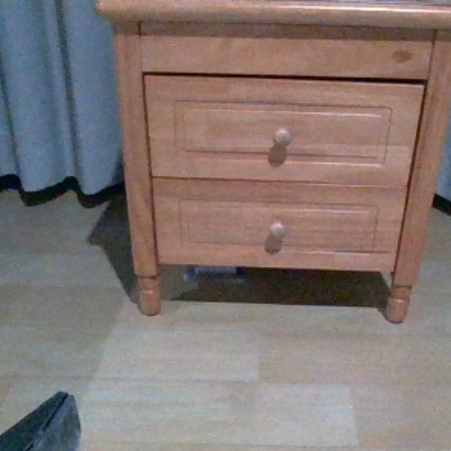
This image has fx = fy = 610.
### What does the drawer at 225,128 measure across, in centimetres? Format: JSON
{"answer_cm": 13.6}

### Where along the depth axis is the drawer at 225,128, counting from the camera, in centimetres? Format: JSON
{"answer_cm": 81.5}

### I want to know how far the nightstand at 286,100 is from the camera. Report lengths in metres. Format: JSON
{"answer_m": 0.795}

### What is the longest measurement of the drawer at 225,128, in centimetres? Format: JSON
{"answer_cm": 35.7}

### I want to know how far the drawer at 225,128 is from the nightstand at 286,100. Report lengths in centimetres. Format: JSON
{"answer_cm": 8.9}

